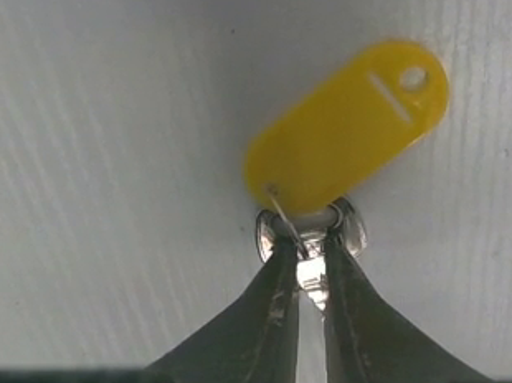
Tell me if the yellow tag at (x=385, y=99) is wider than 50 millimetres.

no

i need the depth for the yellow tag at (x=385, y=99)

13.3 centimetres

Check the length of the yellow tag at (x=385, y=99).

5.0 centimetres

